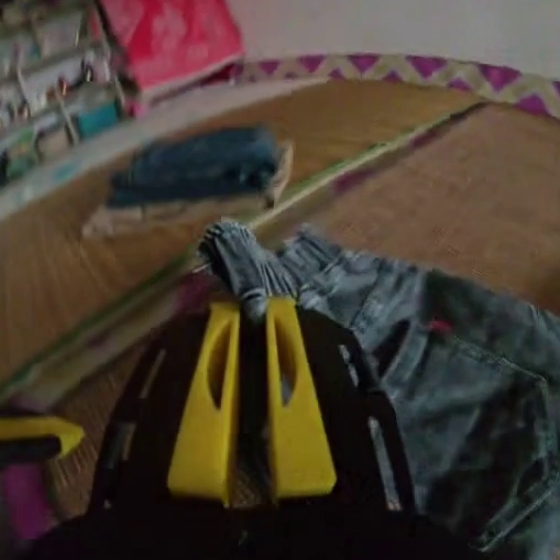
**Estimate the distance from the camera to point x=178, y=63.
[a] 3.25 metres
[b] 2.21 metres**
b

**Estimate the distance from the camera to point x=202, y=191.
[a] 0.13 metres
[b] 0.39 metres
[c] 0.68 metres
[d] 0.23 metres**
c

**Estimate the distance from the camera to point x=110, y=110.
[a] 3.62 metres
[b] 5.48 metres
[c] 2.40 metres**
c

**Estimate the distance from the camera to point x=489, y=91.
[a] 0.60 metres
[b] 1.39 metres
[c] 0.91 metres**
b

**Estimate the distance from the camera to point x=429, y=194.
[a] 0.65 metres
[b] 0.44 metres
[c] 0.30 metres**
a

**Estimate the distance from the camera to point x=518, y=263.
[a] 0.81 metres
[b] 1.43 metres
[c] 0.46 metres
[d] 0.26 metres**
c

